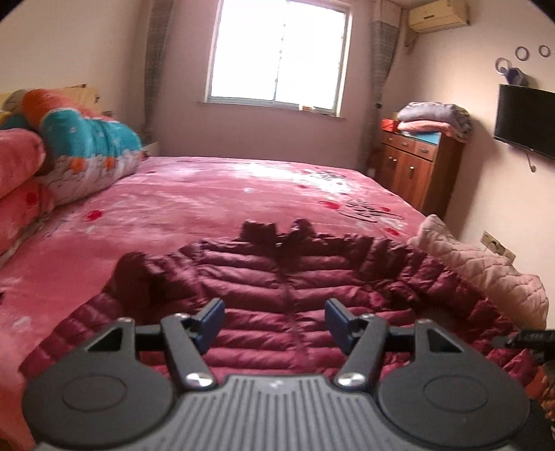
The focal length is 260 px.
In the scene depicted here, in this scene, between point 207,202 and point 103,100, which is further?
point 103,100

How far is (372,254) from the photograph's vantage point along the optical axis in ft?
1.74

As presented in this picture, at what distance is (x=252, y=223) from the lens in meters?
0.59

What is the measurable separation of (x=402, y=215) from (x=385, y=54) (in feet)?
7.10

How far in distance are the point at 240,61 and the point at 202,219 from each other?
2203mm

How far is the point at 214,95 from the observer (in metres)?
2.22

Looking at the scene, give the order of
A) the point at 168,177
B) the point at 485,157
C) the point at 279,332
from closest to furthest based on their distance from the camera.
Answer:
the point at 279,332
the point at 168,177
the point at 485,157

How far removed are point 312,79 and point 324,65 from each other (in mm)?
216

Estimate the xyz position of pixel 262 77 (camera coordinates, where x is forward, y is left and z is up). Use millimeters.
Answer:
(2192, 140, 1644)

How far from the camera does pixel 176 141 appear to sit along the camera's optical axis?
7.606 feet

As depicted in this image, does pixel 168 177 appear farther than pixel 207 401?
Yes

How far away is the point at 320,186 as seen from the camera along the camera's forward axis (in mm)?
1178

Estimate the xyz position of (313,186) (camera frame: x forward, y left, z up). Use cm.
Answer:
(114.4, -16.4, 25.9)

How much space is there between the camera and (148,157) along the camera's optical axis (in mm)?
1484

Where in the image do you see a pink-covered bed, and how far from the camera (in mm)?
(208, 208), 792 mm

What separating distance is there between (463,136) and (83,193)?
2.21 metres

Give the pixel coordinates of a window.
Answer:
[278, 52]

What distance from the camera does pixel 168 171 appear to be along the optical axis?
47.73 inches

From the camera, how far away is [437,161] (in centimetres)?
153.6
